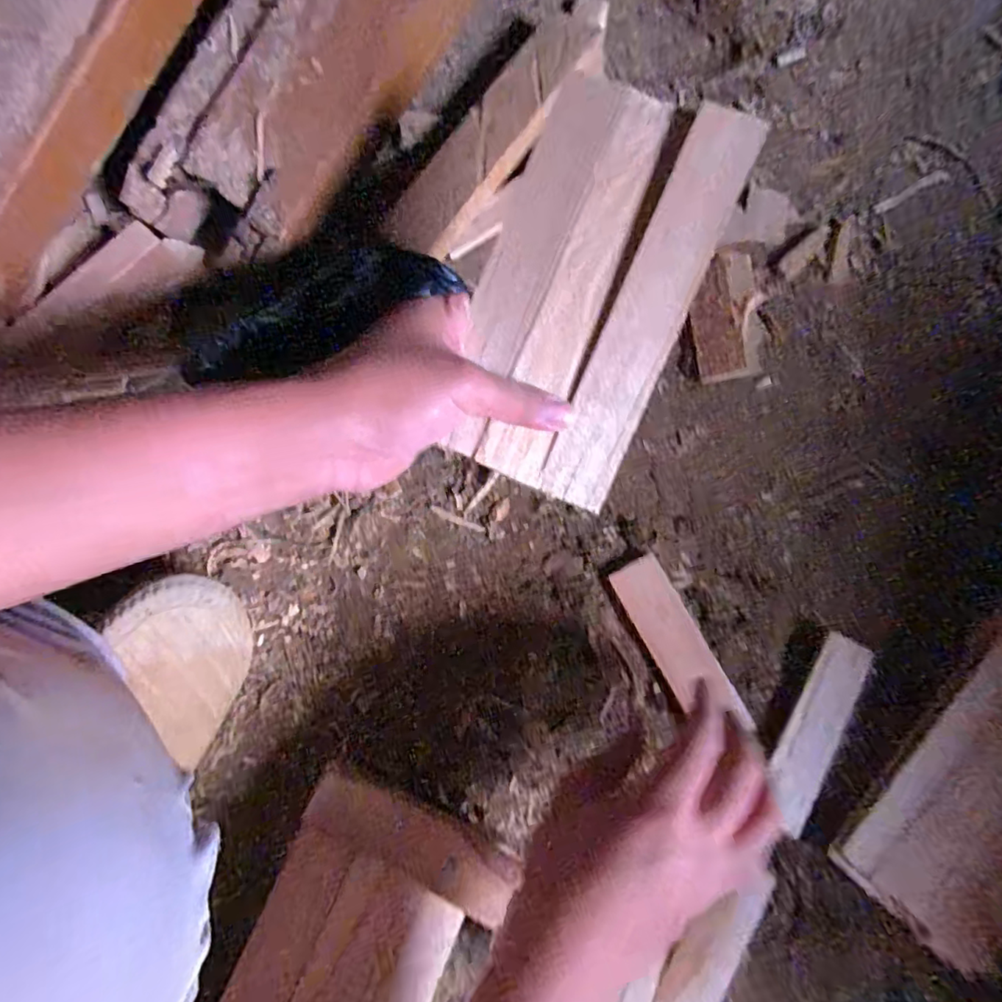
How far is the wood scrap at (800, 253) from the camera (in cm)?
47.6
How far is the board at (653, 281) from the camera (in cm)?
30.8
